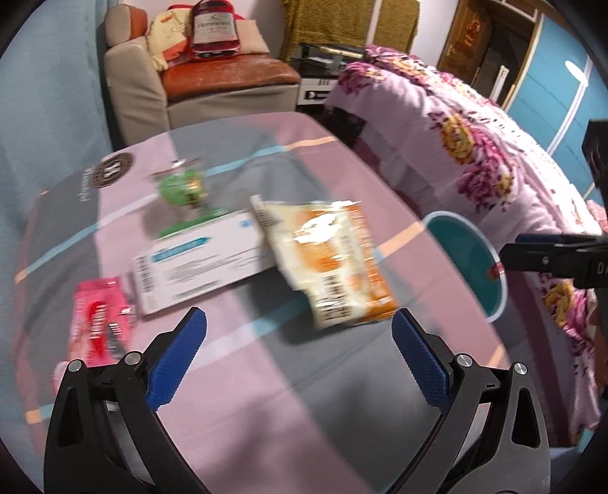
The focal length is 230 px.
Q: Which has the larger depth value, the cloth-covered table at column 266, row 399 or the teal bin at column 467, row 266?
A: The teal bin lies farther out.
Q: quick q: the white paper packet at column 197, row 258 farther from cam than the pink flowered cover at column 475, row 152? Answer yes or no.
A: No
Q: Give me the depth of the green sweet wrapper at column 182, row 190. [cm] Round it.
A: It's about 21 centimeters away.
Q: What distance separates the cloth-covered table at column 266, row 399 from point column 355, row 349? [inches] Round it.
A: 3 inches or so.
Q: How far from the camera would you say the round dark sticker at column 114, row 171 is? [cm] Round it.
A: Estimated at 27 centimeters.
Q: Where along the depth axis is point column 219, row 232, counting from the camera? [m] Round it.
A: 0.21 meters from the camera.
